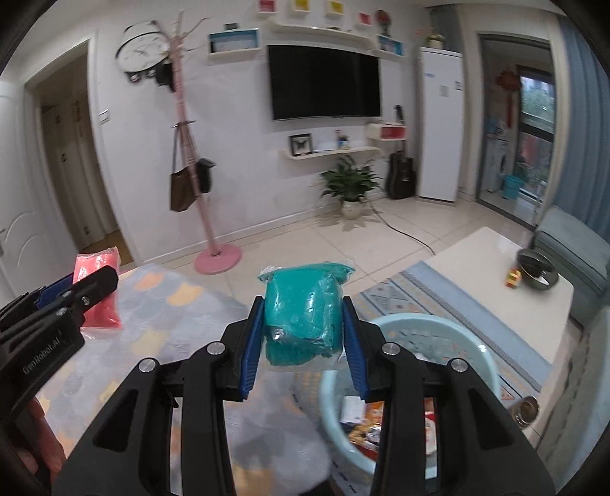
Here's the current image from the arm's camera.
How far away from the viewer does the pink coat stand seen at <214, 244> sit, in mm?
1634 millimetres
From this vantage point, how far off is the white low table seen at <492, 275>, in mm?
732 millimetres
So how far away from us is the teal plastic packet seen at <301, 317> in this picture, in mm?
97 millimetres
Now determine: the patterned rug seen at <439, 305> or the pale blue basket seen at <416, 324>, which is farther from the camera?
the patterned rug
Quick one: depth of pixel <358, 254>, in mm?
1626 millimetres
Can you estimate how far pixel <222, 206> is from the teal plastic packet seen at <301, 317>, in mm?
1805 millimetres
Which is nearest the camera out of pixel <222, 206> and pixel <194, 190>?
pixel <194, 190>
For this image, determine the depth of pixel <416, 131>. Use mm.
2248 millimetres
